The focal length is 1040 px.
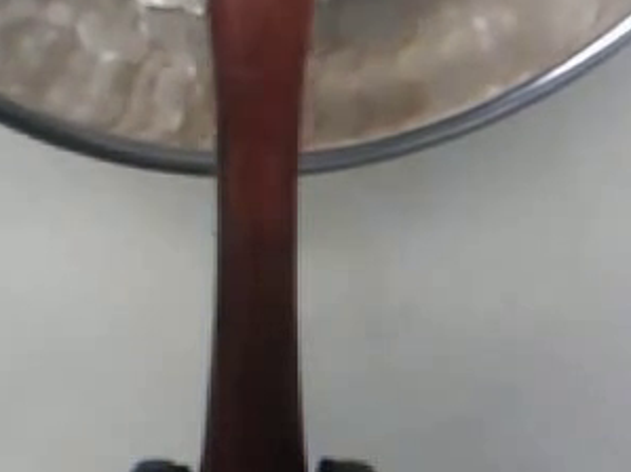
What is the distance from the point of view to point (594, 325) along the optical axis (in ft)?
0.950

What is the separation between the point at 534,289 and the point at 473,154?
2.07 inches

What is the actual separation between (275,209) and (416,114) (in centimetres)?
5.1

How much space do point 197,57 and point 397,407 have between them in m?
0.155

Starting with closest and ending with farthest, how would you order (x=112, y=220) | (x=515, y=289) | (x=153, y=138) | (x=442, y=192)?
1. (x=153, y=138)
2. (x=112, y=220)
3. (x=442, y=192)
4. (x=515, y=289)

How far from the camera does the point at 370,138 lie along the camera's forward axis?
0.465 feet

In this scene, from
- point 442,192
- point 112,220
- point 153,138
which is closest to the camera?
point 153,138

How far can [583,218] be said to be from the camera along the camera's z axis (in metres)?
0.261

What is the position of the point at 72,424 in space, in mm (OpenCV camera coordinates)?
(-60, 47, 254)

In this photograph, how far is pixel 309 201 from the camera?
0.231 m

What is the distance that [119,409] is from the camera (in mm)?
255

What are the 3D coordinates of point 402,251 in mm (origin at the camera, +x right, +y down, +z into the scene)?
(21, 4, 250)

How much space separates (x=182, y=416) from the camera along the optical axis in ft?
0.864

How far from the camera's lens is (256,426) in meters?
0.100

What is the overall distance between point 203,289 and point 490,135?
0.074 meters

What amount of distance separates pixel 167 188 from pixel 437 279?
0.077m

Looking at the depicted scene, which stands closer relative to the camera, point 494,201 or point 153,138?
point 153,138

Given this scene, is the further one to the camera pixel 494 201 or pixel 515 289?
pixel 515 289

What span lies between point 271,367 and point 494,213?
0.159 metres

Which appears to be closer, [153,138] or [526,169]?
[153,138]

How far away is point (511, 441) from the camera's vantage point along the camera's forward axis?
31.3cm

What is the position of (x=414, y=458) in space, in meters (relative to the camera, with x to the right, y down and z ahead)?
(0.029, 0.065, 0.304)

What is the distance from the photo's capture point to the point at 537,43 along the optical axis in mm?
147
